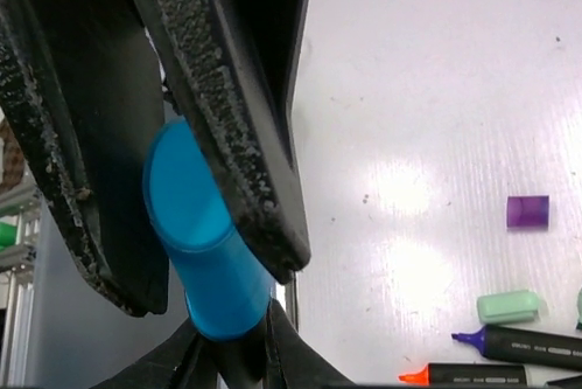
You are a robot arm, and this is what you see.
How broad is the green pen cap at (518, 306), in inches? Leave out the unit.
1.0

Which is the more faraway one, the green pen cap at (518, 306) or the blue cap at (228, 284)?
green pen cap

